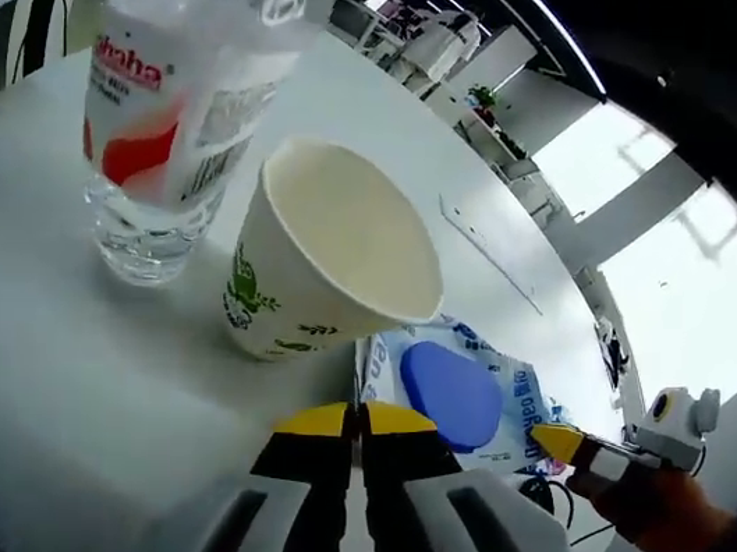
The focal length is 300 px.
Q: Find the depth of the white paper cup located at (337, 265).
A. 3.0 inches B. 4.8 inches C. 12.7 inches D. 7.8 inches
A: B. 4.8 inches
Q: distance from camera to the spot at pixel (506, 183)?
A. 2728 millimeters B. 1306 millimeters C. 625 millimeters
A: A. 2728 millimeters
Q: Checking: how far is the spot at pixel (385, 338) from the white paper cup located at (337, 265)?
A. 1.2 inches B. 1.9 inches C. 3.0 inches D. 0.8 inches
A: C. 3.0 inches
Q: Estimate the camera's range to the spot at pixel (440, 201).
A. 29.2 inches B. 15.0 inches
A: B. 15.0 inches
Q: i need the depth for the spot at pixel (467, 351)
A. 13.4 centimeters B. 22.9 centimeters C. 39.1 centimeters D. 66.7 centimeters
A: B. 22.9 centimeters
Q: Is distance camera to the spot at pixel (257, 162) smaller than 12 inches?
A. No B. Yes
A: B. Yes
